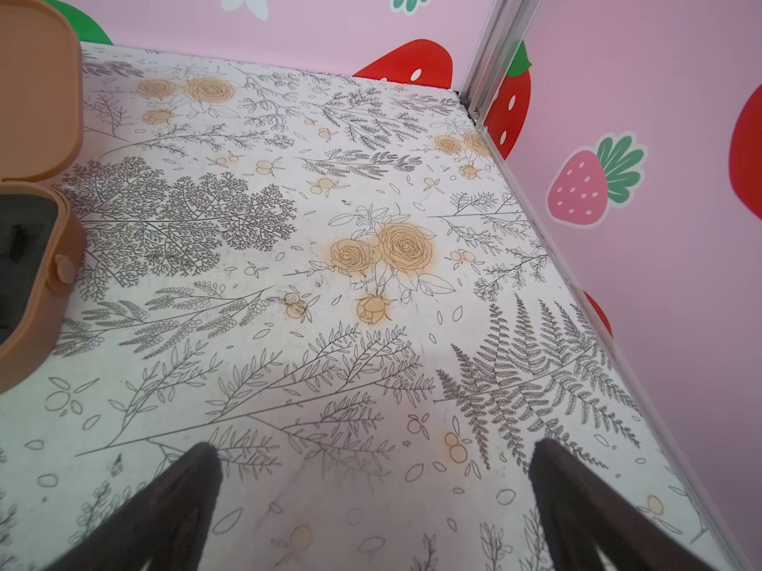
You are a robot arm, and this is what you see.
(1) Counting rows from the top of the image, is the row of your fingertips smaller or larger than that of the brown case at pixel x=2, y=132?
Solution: Larger
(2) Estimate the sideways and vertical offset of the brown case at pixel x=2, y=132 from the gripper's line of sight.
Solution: Left: 8.3 in, then up: 3.0 in
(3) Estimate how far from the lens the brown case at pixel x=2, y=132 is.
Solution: 7.1 in
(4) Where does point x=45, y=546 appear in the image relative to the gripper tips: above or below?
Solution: Below
